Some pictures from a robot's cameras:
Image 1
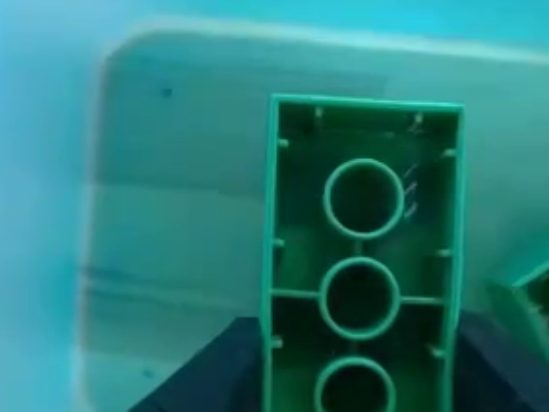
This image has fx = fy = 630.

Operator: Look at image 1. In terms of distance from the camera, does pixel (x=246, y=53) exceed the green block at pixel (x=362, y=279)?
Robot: yep
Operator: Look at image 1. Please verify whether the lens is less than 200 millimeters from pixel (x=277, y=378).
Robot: yep
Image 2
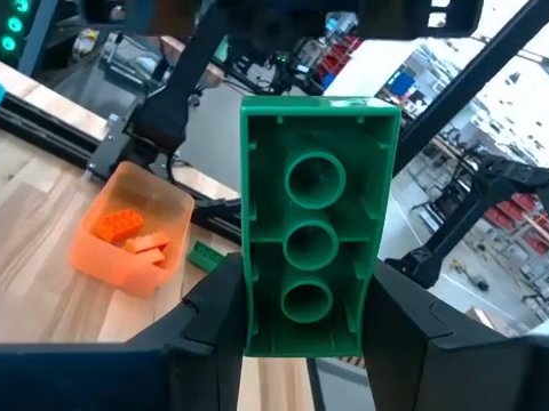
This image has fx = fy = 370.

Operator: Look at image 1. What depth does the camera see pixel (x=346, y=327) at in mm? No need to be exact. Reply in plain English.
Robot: Roughly 99 millimeters from the viewpoint.
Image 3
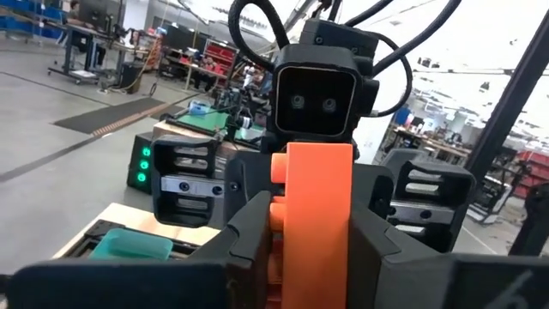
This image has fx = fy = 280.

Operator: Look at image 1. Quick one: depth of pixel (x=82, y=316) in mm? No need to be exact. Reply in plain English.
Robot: I'd say 165 millimeters.
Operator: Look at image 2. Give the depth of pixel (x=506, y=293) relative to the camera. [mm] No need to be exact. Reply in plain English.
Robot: Estimated at 5000 millimeters.
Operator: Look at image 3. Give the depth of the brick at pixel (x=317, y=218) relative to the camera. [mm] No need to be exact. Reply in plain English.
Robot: That's 84 millimeters.
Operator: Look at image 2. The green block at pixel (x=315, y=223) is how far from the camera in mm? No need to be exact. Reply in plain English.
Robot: Somewhere near 84 millimeters.
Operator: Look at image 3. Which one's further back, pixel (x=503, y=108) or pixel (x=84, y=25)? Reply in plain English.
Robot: Pixel (x=84, y=25) is further away.
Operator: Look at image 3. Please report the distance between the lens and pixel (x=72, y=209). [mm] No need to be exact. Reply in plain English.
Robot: I'd estimate 2004 millimeters.
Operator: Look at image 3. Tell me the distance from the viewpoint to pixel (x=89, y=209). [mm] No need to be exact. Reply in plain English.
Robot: Close to 2060 millimeters.
